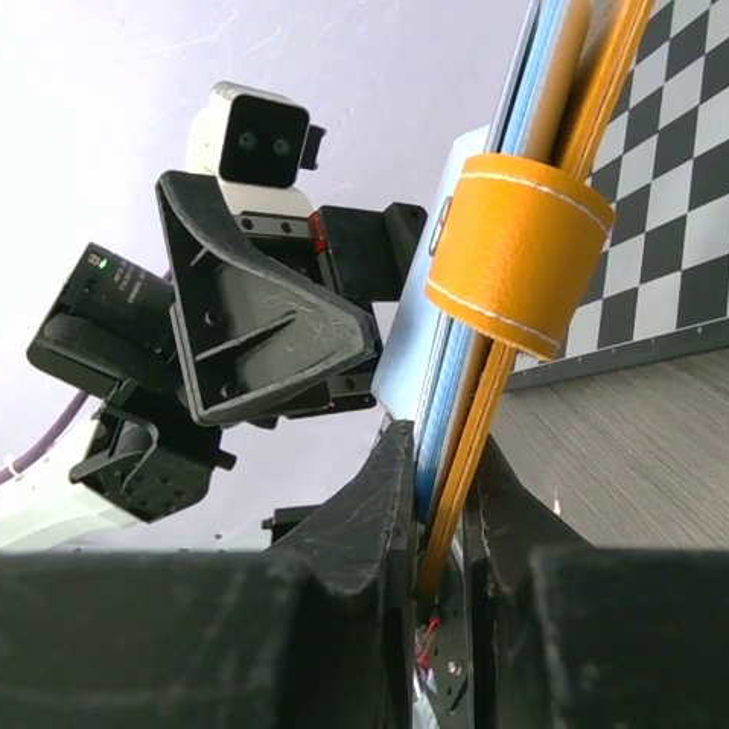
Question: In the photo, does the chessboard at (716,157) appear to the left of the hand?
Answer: No

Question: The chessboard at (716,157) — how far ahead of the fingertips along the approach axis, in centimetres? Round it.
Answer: Approximately 24 cm

